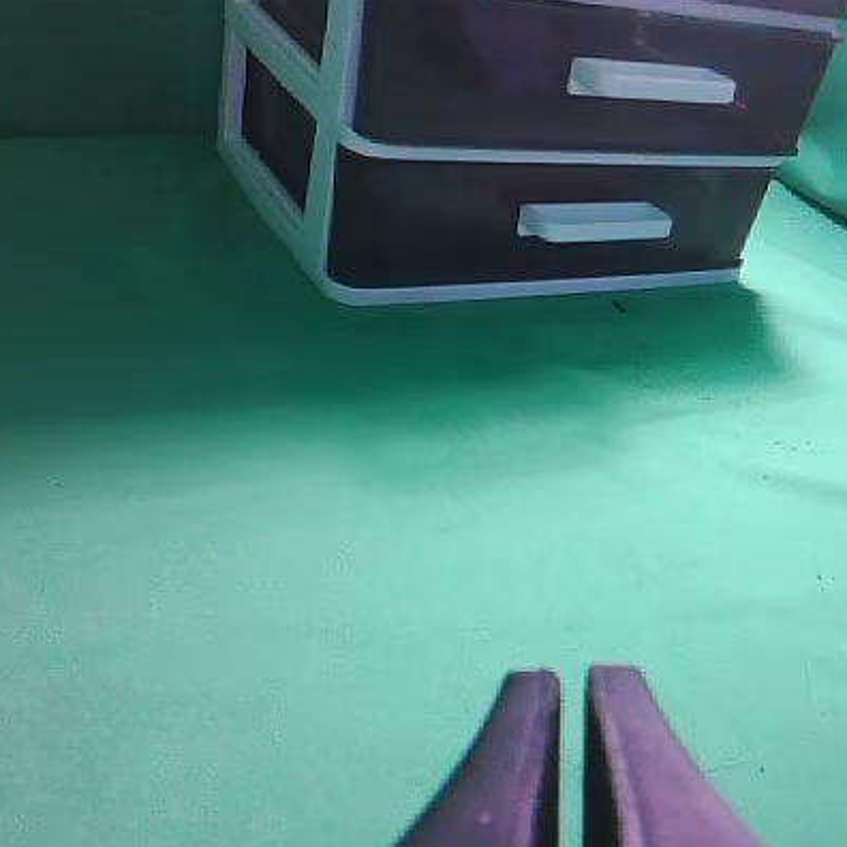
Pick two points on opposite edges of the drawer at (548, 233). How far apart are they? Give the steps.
True size ~ 7.7 cm
Opposite edges: (546, 278), (552, 164)
Size in the image = sqrt((552 - 546)**2 + (278 - 164)**2) = 114 px
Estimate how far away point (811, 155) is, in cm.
98.1
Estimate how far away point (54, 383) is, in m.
0.503
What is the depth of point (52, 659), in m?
0.378
